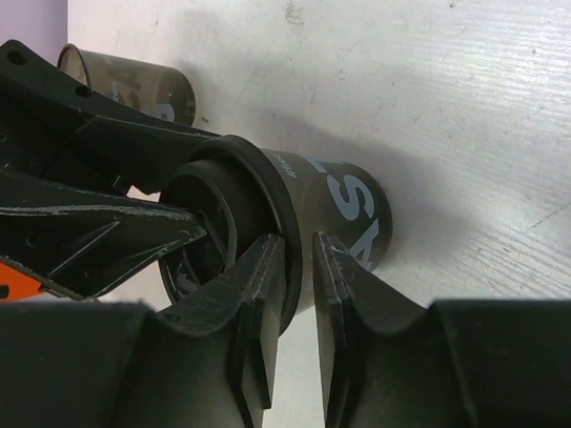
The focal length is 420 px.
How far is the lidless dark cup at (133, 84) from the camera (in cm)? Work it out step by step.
True span ≈ 10.8 cm
Edges: (58, 65), (194, 101)
Apparent span = √((194 − 58)² + (101 − 65)²) = 141 px
Distance from the camera = focal length × true span / apparent span = 420 × 10.8 / 141 = 32.2 cm
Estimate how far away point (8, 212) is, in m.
0.156
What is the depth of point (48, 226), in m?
0.175
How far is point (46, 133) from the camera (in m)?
0.201
